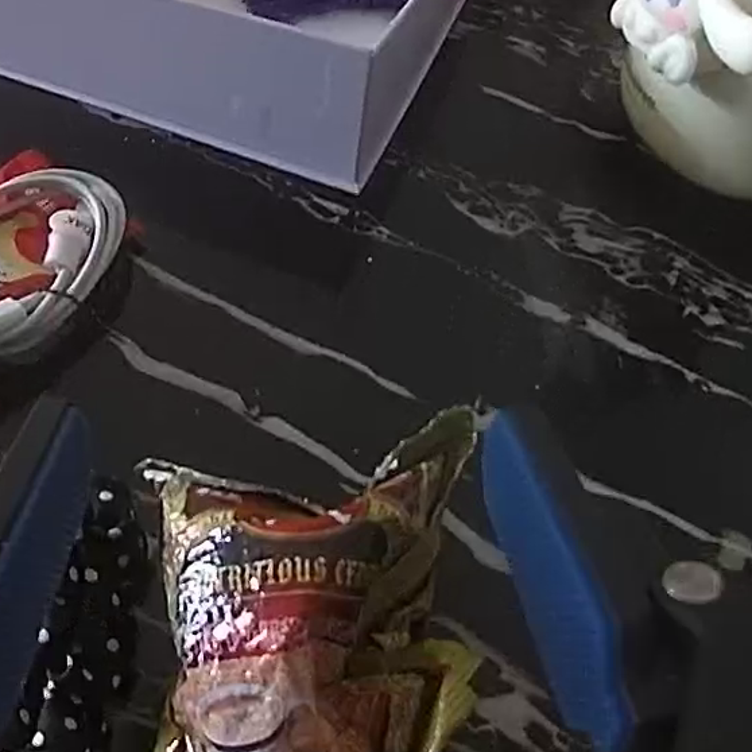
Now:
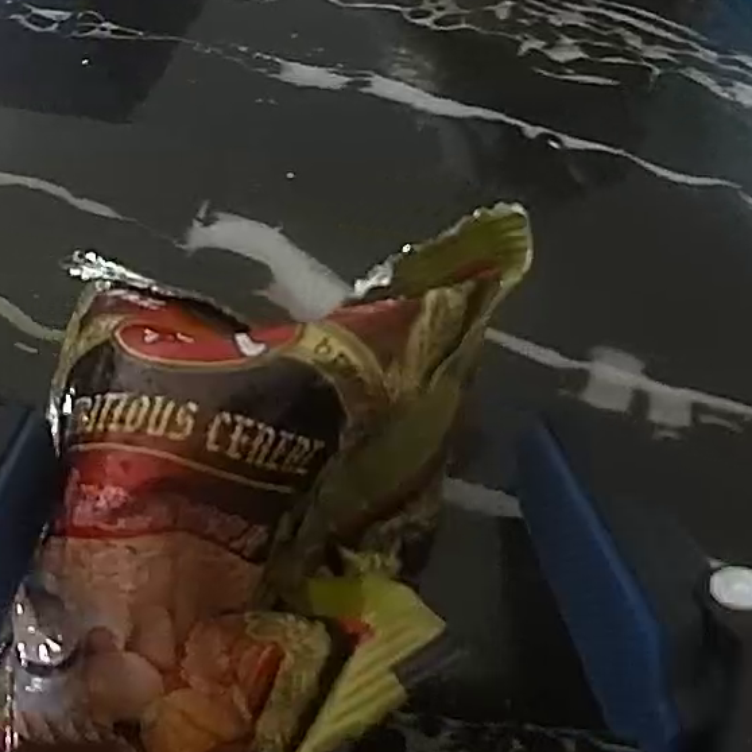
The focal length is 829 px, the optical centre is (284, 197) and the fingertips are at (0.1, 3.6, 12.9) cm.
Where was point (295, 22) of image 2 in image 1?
[529, 260]
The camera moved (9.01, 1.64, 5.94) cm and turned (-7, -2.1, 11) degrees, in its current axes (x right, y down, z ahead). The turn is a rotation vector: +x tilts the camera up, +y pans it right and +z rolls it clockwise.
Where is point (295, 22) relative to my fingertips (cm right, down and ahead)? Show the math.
Match in image 1: (529, 260)
Lens distortion: small
Without the rotation = (529, 260) rotated by (7, 2.1, -11) degrees = (561, 108)
Parallax in x = 561 - 295 = 266 px
Pixels from centre = 561 - 284 = 277 px
Depth = (focal length * move right - pixels from centre * move ahead) / parallax = (829 * 9.01 - 277 * 5.94) / 266 = (7469.29 - 1645.38) / 266 = 5823.91 / 266 = 21.9 cm
Right of the camera = (x - centre x) * depth / focal length = (295 - 284) * 21.9 / 829 = 0.3 cm
Down from the camera = (y - centre y) * depth / focal length = (22 - 197) * 21.9 / 829 = -4.6 cm
Offset = (right, down, depth) - fingertips = (0.3, -4.6, 21.9) - (0.1, 3.6, 12.9) = (0.2, -8.2, 9.0) cm
Between the fingers? no
